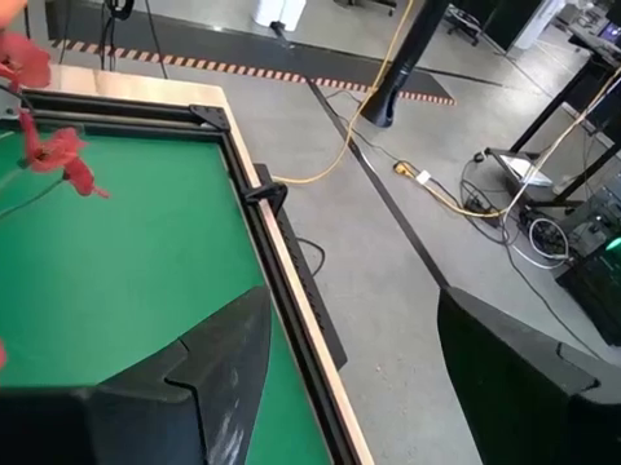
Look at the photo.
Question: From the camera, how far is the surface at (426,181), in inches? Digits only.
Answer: 114.2

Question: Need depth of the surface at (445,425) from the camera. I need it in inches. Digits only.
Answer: 64.2

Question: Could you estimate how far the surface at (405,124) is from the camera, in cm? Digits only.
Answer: 340.4

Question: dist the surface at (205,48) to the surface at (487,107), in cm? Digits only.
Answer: 293.0

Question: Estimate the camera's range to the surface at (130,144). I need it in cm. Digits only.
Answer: 66.3

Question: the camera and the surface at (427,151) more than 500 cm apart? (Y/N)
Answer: N

